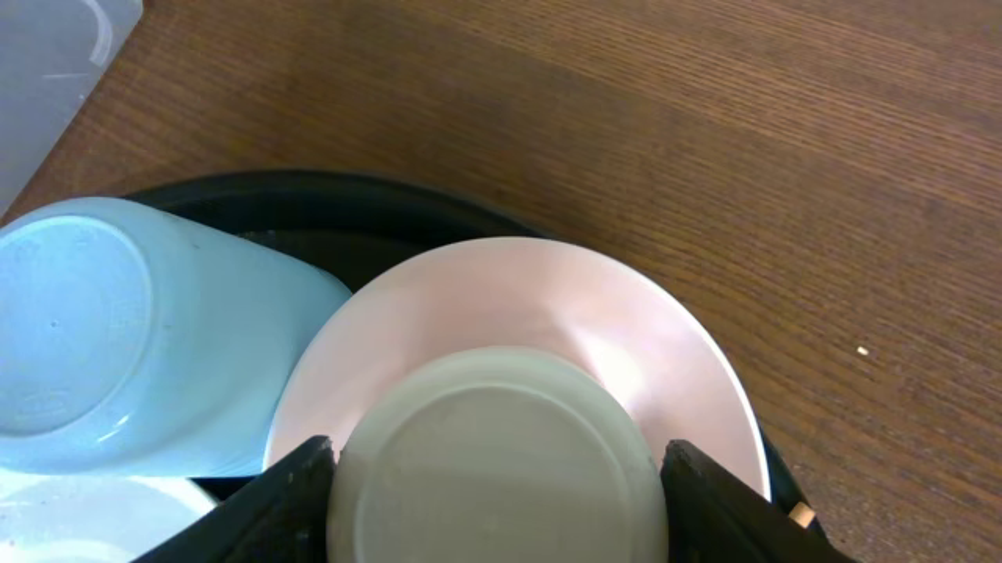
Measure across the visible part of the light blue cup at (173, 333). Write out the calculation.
Physical span ≈ 5.9 cm
Edge pixels: (170, 474), (176, 216)
Apparent span = √((176 − 170)² + (474 − 216)²) = 258 px
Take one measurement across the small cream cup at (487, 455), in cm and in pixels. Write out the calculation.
Physical span ≈ 5.0 cm
Edge pixels: (343, 455), (650, 455)
Apparent span = 650 − 343 = 307 px
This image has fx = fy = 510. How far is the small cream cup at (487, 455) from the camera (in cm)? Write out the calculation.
Distance from the camera = focal length × physical span ÷ apparent span = 510 × 5.0 ÷ 307 = 8.3 cm
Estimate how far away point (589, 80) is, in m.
0.203
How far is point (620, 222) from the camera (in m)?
0.186
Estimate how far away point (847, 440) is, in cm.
16.1
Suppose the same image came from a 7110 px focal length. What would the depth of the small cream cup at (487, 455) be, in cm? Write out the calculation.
Distance from the camera = focal length × physical span ÷ apparent span = 7110 × 5.0 ÷ 307 = 115.8 cm
